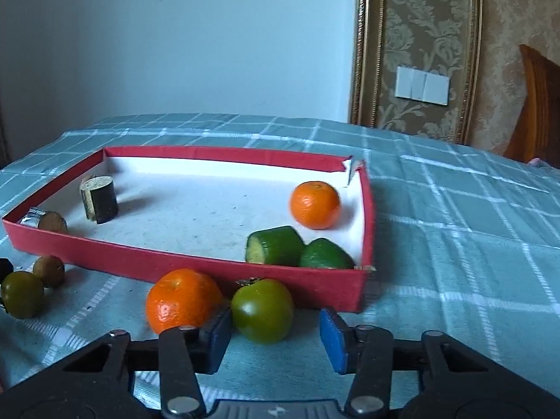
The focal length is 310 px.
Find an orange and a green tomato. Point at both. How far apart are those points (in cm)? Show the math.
Orange: at (315, 202), depth ≈ 25.2 cm
Green tomato: at (261, 307), depth ≈ 15.6 cm
Offset in the image plane ≈ 7.5 cm
Depth offset = 25.2 - 15.6 = 9.6 cm
Straight-line distance = √(offset in the image plane² + depth offset²) = √(7.5² + 9.6²) = 12.2 cm
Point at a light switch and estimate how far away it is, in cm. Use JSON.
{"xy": [436, 88], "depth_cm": 74.7}
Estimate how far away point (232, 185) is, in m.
0.331
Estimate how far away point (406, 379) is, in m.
0.137
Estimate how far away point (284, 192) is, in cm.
32.2
